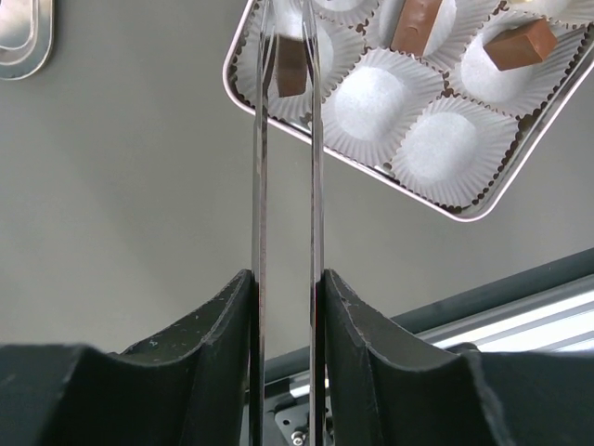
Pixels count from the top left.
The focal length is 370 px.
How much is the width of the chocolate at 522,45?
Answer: Approximately 22 mm.
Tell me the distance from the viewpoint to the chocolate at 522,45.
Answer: Depth: 212 mm.
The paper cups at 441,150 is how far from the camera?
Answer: It's 259 mm away.
